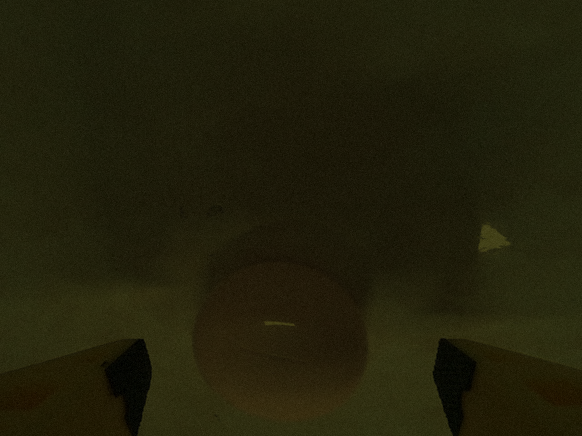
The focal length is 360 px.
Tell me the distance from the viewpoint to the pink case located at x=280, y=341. Somewhere near 9.2 centimeters.
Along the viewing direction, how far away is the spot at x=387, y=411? 12.1 centimeters, roughly.
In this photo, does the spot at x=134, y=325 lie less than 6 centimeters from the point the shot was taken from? No
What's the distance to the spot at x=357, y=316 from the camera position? Roughly 9.9 centimeters.
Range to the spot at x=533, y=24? Its depth is about 7.7 centimeters.
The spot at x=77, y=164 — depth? Looks like 10.0 centimeters.
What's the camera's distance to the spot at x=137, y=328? Roughly 11.9 centimeters.
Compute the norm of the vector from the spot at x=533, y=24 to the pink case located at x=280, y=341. They're about 9.3 centimeters apart.
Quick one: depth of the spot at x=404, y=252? Close to 9.9 centimeters.
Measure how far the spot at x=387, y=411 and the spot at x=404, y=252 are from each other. About 6.0 centimeters apart.
